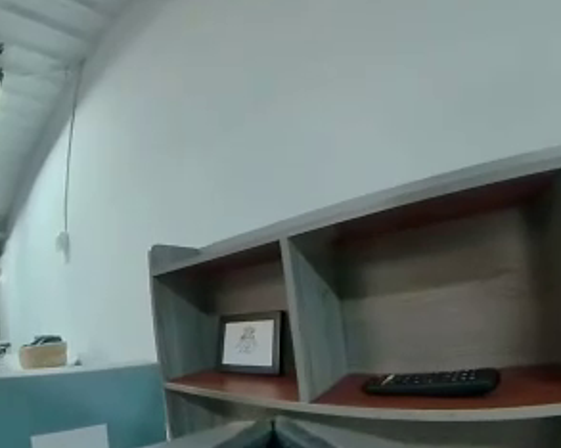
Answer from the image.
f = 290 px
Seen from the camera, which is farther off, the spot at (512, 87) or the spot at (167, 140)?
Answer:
That would be the spot at (167, 140).
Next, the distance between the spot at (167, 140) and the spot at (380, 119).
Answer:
approx 58.7 centimeters
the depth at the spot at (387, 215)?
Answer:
Depth: 30.8 centimeters.
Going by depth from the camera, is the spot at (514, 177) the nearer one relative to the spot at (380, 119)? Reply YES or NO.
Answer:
YES.
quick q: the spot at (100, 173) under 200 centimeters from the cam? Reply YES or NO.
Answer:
YES.
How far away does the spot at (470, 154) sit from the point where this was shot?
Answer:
That's 36.4 centimeters.
